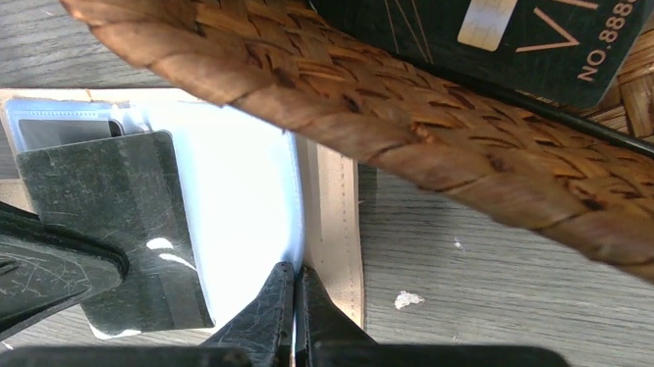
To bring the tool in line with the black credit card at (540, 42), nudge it right.
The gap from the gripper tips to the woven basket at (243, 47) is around 4.0 inches.
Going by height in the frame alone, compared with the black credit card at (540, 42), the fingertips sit lower.
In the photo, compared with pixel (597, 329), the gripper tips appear higher.
